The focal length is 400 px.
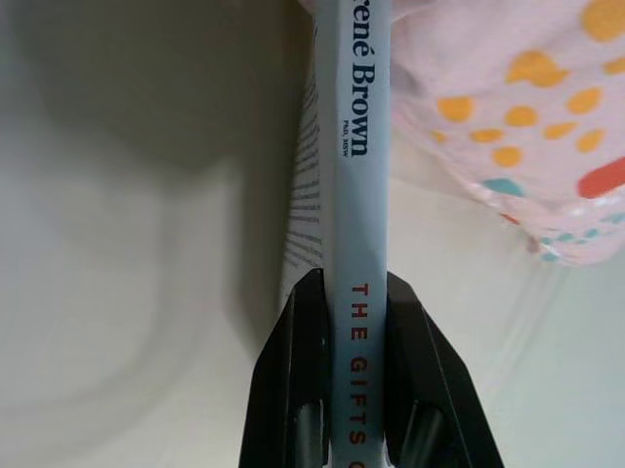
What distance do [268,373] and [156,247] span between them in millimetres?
121

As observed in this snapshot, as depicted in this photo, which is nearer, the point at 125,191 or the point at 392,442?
the point at 392,442

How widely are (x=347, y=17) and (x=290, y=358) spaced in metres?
0.065

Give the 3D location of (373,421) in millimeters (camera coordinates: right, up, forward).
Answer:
(12, -38, 77)

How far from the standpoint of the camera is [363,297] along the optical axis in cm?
7.6

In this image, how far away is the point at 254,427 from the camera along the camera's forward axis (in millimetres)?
63

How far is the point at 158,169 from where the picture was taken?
0.545 feet

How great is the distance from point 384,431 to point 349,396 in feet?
0.036

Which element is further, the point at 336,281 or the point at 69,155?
the point at 69,155

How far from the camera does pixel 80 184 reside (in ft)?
0.503

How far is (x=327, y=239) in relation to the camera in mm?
83

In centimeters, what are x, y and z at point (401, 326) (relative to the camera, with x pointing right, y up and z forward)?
(1.7, -1.9, 7.5)

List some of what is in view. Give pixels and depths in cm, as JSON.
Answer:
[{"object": "book", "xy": [355, 175], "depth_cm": 7.7}]

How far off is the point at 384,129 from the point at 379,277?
0.029 m

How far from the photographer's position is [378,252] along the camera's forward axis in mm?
77

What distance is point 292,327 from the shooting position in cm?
7.7

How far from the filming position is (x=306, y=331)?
0.246 ft
